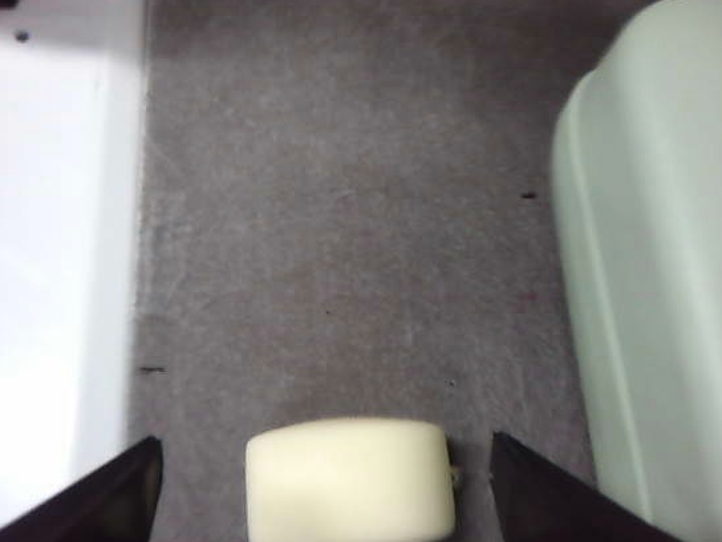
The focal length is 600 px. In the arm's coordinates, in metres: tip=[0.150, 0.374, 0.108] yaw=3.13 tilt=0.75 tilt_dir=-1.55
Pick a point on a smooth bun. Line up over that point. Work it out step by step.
Smooth bun: at (349, 488)
Spot straight below the gripper: (332, 478)
Error right in the image ≈ 0.004 m
Error up in the image ≈ -0.002 m
Image right, in the arm's axes = (cos(yaw), sin(yaw)) = (cos(3.13), sin(3.13)) = (-1.000, 0.012)
Image up, in the arm's axes = (-sin(yaw), cos(yaw)) = (-0.012, -1.000)
Move = error right × image right + error up × image up = 0.004 × (-1.000, 0.012) + (-0.002) × (-0.012, -1.000) = (-0.004, 0.002) m
Goal = tip + move = (0.150, 0.374) + (-0.004, 0.002) = (0.146, 0.376) m
Length of the move = √((-0.004)² + 0.002²) = 0.004 m
Lined up already (within 0.02 m)? 0.004 < 0.02, so yes
